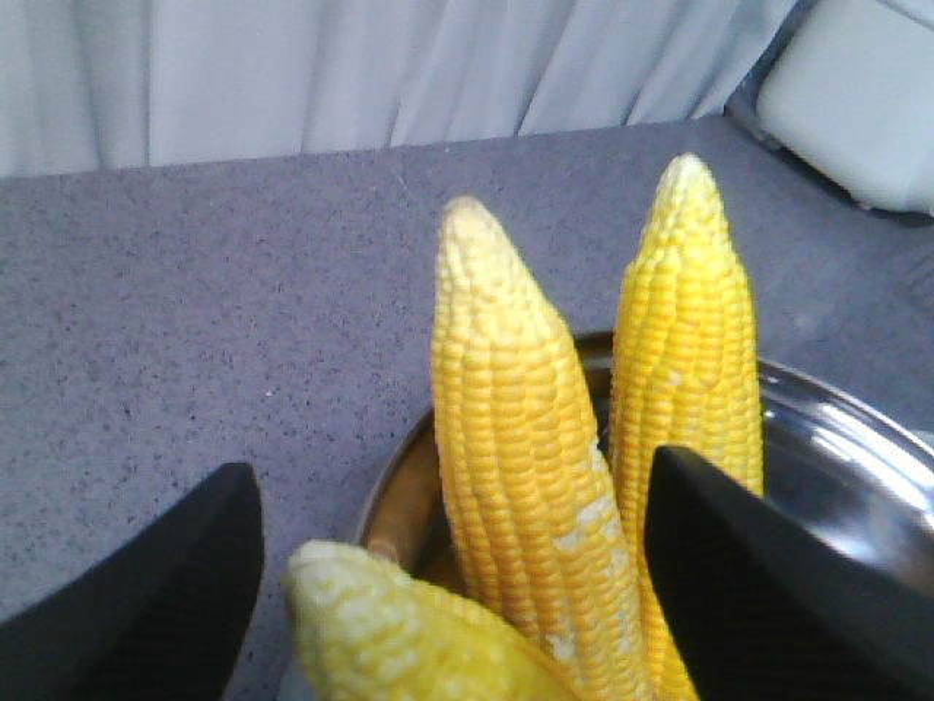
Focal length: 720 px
Left/right offset of the corn @ (x=527, y=482) with respect to the end effector? Answer in a sentence. With respect to the gripper tips, the lateral displacement of the corn @ (x=527, y=482) is 19 mm to the right.
30 mm forward along the gripper axis — would that still leave it short of the corn @ (x=527, y=482)? yes
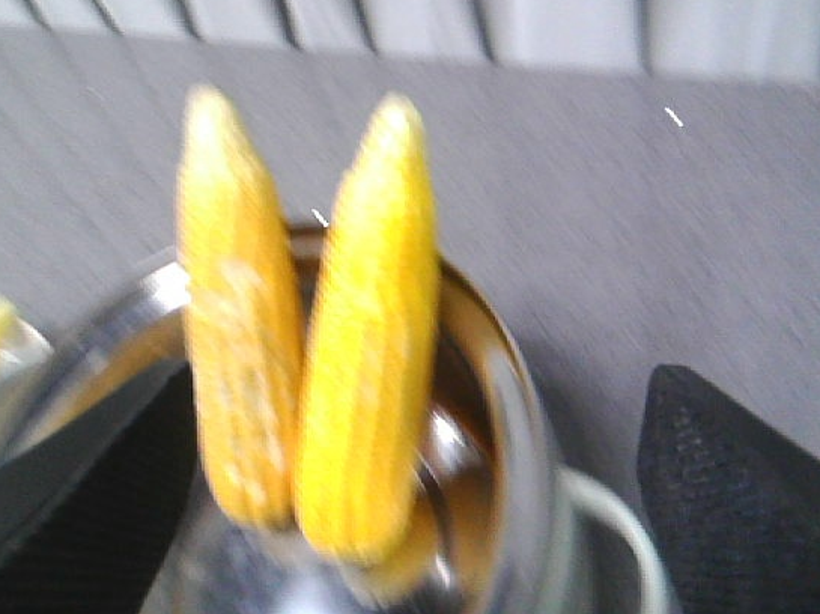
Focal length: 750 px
Left/right offset of the corn @ (x=242, y=313) with respect to the end effector? Answer in a sentence. With respect to the gripper tips, the lateral displacement of the corn @ (x=242, y=313) is 75 mm to the left.
400 mm forward along the gripper axis — would that still leave it short of the corn @ (x=242, y=313)? no
